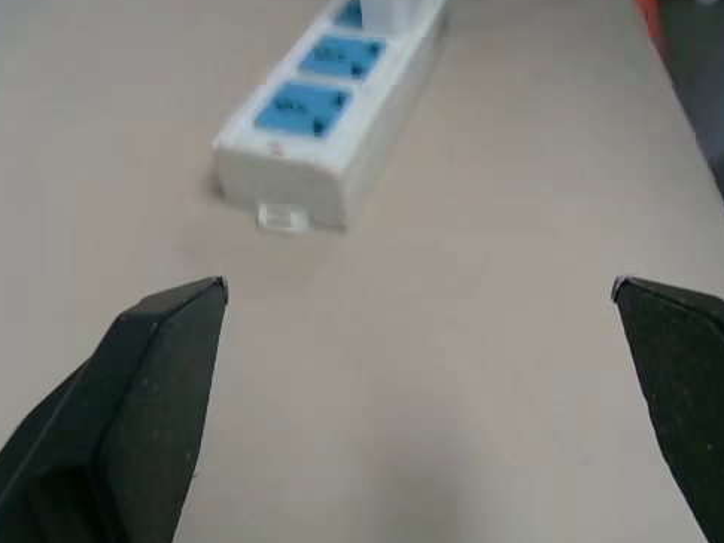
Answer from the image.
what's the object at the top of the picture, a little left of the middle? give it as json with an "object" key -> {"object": "white power strip with blue sockets"}
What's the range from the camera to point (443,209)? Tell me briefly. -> Depth: 10 in.
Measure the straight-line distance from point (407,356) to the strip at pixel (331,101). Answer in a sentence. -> The distance is about 4 in.
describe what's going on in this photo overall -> a white power strip with blue socket panels sits on a plain beige surface near the top of the picture, with something white on it at the top edge. two dark gripper fingers reach in from the lower left and right with an empty gap between them. the image is a bit blurry, and there's a dark area with a bit of orange-red in the top right corner.
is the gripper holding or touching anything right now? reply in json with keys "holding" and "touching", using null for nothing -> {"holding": null, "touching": null}
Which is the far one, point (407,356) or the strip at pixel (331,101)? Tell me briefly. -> Probably the strip at pixel (331,101).
